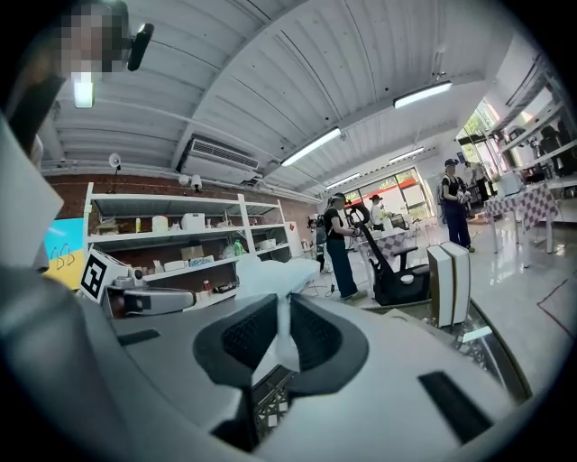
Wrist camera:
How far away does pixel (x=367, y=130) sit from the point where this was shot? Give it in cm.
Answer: In this image, the depth of pixel (x=367, y=130) is roughly 232.8 centimeters.
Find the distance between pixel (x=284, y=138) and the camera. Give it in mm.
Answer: Pixel (x=284, y=138) appears at a camera distance of 2278 millimeters.
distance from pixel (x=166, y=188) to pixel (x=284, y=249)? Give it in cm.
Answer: The segment joining pixel (x=166, y=188) and pixel (x=284, y=249) has a length of 250.1 centimeters.
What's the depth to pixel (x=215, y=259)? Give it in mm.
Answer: Looking through the camera, pixel (x=215, y=259) is about 2154 millimeters away.
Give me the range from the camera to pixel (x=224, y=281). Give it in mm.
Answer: In camera coordinates, pixel (x=224, y=281) has a depth of 2155 millimeters.
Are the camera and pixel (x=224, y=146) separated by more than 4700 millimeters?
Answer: nope
